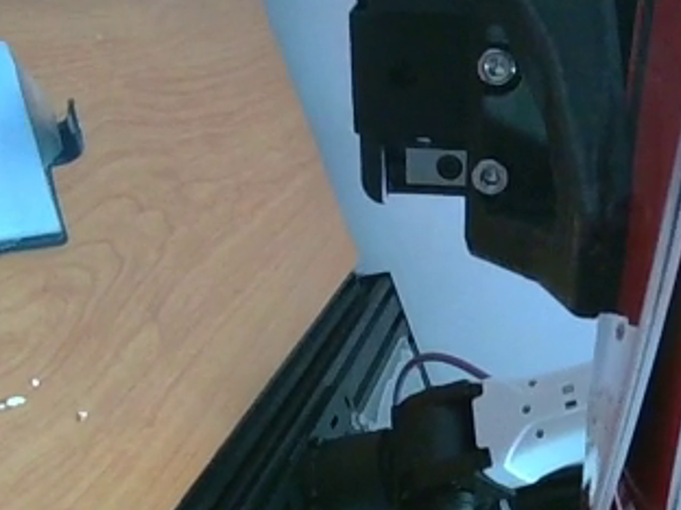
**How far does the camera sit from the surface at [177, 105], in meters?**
The surface at [177, 105] sits about 0.604 m away.

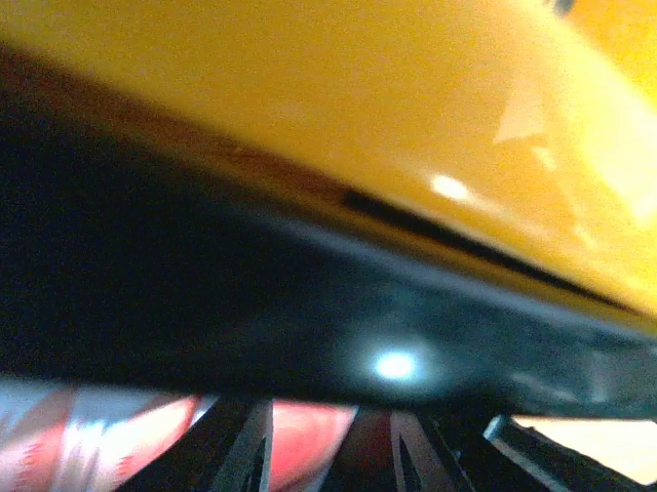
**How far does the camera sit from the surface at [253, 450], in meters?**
The surface at [253, 450] sits about 0.083 m away.

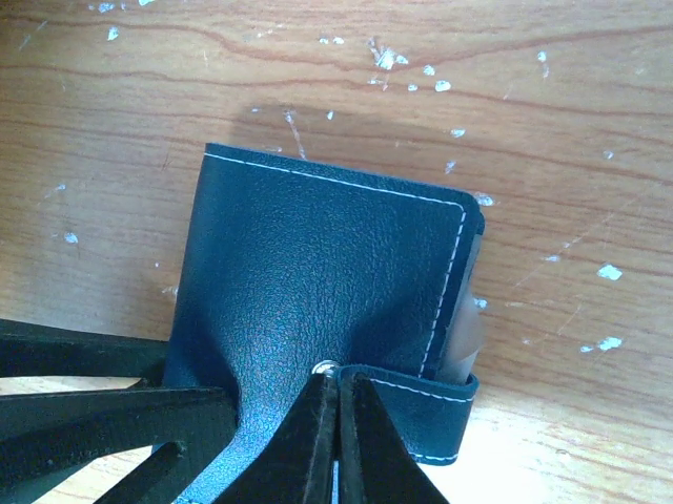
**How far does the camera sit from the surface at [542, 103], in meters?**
The surface at [542, 103] sits about 0.101 m away.

